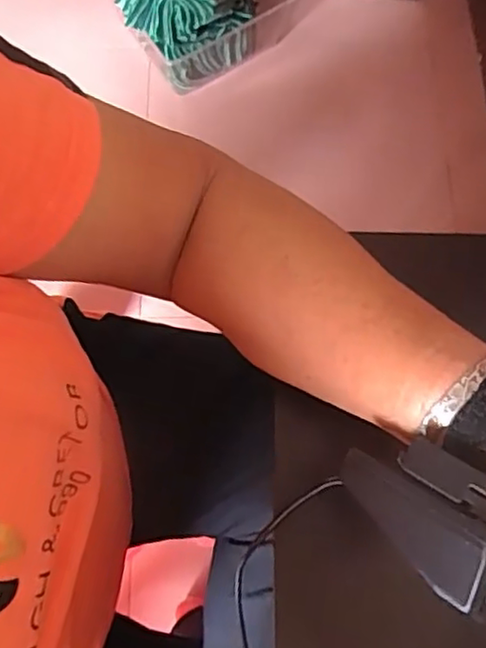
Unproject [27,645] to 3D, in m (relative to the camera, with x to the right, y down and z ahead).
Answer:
(-0.096, 0.141, 0.287)

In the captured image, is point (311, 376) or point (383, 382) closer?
point (383, 382)

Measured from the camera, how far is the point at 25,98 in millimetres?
244

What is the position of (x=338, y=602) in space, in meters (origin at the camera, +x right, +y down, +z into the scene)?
(0.057, 0.166, 0.391)

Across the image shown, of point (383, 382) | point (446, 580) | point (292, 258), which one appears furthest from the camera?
point (292, 258)

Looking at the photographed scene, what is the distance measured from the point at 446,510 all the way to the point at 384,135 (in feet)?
3.96

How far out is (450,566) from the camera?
228 millimetres

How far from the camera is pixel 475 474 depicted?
0.23 m

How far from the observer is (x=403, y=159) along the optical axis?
4.277 feet

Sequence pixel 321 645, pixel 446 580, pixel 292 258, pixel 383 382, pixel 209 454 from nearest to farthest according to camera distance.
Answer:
1. pixel 446 580
2. pixel 383 382
3. pixel 292 258
4. pixel 321 645
5. pixel 209 454

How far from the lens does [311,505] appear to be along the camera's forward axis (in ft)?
1.35

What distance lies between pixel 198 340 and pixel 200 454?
104 mm

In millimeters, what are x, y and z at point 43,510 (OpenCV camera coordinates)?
(-91, 84, 292)

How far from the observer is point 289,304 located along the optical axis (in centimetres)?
29.6

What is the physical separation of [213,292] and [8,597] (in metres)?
0.17

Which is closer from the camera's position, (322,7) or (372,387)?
(372,387)

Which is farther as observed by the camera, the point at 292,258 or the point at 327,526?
the point at 327,526

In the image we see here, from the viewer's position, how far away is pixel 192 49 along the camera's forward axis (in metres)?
1.13

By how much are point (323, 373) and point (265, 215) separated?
0.266 ft

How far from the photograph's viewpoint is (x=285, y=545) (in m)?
0.41

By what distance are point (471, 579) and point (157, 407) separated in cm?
30.5

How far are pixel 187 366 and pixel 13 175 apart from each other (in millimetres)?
290

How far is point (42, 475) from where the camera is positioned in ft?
0.94
